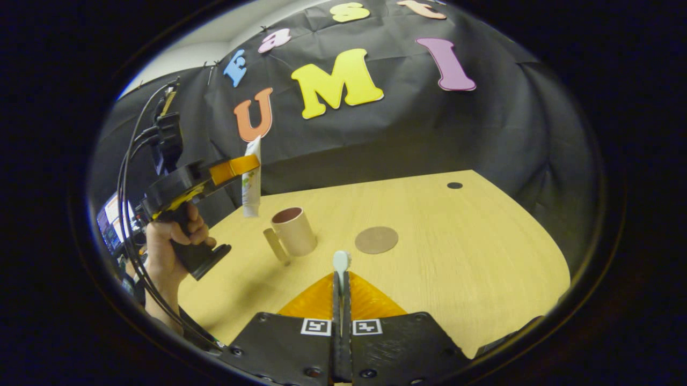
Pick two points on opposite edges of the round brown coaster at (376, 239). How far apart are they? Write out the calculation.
Physical size ≈ 9.0 cm
Edge pixels: (355, 244), (398, 235)
Size in pixels = √((398 − 355)² + (244 − 235)²) = 44 px
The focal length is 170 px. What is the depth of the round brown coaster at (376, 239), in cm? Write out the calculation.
Distance from the camera = focal length × physical size / size in pixels = 170 × 9.0 / 44 = 34.8 cm
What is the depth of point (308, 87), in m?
0.586
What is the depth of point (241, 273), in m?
0.299
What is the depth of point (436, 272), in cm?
22.1
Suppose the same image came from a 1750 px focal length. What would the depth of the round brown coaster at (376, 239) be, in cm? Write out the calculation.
Distance from the camera = focal length × physical size / size in pixels = 1750 × 9.0 / 44 = 358.0 cm
